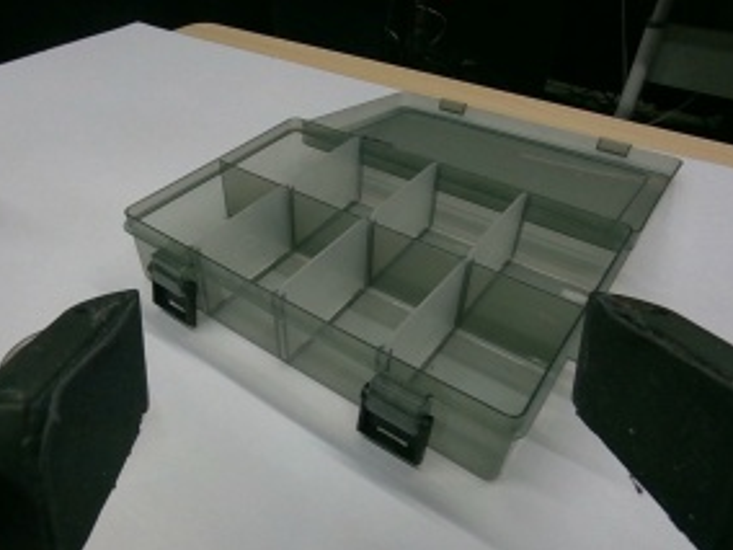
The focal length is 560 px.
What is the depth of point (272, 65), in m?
0.521
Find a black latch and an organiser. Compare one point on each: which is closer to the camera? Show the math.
Black latch: at (393, 417), depth ≈ 19.6 cm
Organiser: at (398, 244), depth ≈ 25.3 cm
Depths: 19.6 < 25.3
Closer: black latch
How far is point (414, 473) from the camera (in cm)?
20.3
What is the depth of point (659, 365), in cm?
7.5
